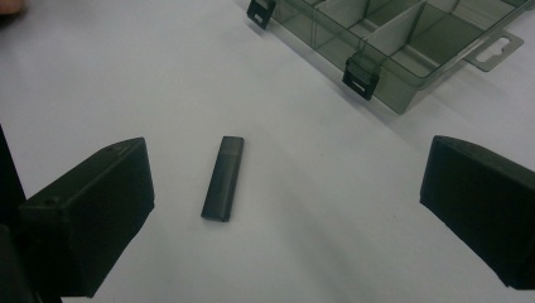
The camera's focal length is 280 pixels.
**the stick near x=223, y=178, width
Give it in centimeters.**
1.7

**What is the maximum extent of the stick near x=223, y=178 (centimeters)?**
6.1

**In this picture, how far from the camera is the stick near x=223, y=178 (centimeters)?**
18.4

